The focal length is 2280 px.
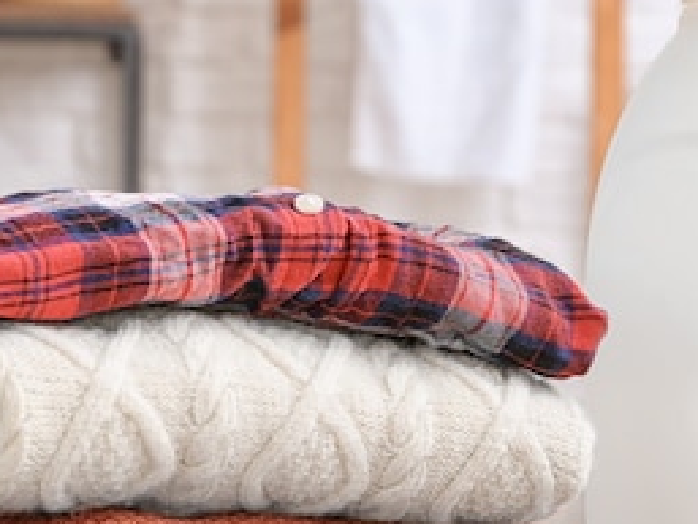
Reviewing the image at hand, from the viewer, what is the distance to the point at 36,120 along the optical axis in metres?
3.14

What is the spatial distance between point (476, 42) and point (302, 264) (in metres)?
2.19

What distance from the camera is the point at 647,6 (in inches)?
126

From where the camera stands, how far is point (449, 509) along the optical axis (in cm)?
90

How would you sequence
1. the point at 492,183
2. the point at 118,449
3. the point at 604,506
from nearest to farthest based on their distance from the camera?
the point at 118,449
the point at 604,506
the point at 492,183

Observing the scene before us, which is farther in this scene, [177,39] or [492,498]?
[177,39]

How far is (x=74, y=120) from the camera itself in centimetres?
314

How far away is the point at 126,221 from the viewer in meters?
0.82

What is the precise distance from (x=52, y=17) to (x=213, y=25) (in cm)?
35

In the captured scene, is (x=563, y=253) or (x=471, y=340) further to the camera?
(x=563, y=253)

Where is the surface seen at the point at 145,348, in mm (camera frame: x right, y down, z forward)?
(-72, 31, 811)

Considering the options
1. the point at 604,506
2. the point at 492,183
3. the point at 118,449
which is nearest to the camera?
the point at 118,449

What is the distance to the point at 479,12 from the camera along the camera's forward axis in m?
3.00

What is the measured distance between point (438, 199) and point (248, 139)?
0.91 feet

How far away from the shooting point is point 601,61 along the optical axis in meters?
3.05

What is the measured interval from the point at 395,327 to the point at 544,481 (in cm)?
9

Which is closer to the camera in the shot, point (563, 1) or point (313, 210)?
point (313, 210)

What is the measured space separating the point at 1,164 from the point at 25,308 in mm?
2378

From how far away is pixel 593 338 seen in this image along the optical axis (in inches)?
35.4

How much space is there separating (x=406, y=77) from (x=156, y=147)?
0.39 metres

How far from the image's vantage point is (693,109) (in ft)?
3.01

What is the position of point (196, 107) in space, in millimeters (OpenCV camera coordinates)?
(-211, -215, 3166)

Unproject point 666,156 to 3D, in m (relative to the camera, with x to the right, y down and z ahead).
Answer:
(0.13, -0.04, 0.92)
